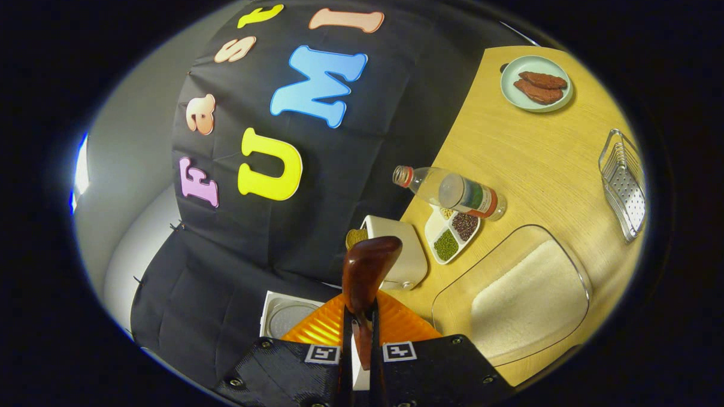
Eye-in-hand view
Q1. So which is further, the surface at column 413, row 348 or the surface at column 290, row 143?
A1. surface at column 290, row 143

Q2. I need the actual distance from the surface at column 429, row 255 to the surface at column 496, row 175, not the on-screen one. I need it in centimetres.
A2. 29.5

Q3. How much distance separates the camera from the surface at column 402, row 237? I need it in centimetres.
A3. 52.0

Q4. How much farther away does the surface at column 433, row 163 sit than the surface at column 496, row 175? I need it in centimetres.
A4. 29.8

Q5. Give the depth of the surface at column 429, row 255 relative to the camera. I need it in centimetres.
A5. 48.6

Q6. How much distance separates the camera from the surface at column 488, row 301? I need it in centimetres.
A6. 23.6

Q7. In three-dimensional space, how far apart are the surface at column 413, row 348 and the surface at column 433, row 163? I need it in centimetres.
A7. 65.5

